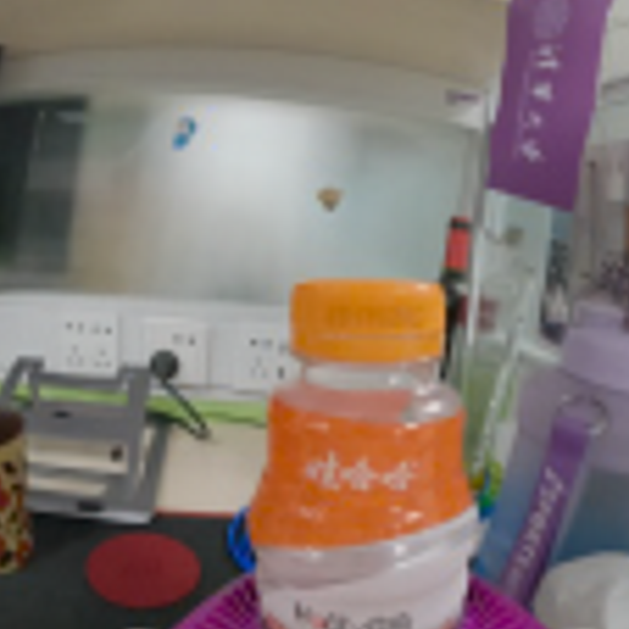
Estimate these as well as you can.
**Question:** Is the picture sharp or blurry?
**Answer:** Blurry and low in detail

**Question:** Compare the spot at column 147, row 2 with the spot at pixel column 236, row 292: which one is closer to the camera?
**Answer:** spot at column 147, row 2

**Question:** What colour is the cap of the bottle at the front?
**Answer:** The cap of the bottle is orange.

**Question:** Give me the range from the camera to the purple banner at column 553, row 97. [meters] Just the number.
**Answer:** 0.290

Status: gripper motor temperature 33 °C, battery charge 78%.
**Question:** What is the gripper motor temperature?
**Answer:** 33 °C

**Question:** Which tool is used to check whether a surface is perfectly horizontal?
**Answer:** A spirit level

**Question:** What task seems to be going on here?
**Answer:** The camera seems to be held close to a plastic bottle on a desk, perhaps to pick it up.

